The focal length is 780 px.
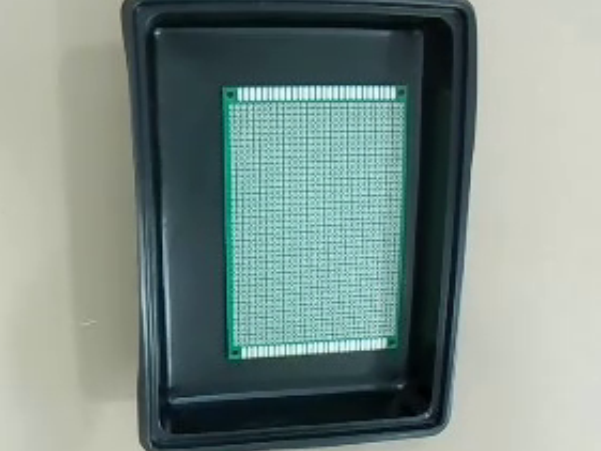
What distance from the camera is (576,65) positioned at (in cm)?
34.8

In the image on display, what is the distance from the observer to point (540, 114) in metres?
0.35

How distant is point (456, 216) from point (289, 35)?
10.1 centimetres

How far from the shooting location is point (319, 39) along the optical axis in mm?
315

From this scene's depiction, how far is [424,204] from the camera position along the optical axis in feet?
1.10

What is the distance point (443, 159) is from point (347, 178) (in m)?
0.04

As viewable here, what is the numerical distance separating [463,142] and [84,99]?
0.507 feet

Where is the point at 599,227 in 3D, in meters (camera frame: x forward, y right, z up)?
(0.371, 0.152, 0.002)

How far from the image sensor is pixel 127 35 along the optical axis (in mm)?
270

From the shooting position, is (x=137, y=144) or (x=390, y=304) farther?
(x=390, y=304)

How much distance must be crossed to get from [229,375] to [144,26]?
0.518ft

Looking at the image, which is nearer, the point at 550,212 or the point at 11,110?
the point at 11,110

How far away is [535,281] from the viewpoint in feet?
1.21

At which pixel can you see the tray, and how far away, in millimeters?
[300, 407], 340 millimeters

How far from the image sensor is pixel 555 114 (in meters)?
0.35

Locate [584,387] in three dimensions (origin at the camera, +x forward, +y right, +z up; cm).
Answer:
(39.1, 15.6, -8.2)

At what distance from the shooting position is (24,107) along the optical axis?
0.30 metres

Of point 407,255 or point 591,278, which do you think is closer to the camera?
point 407,255
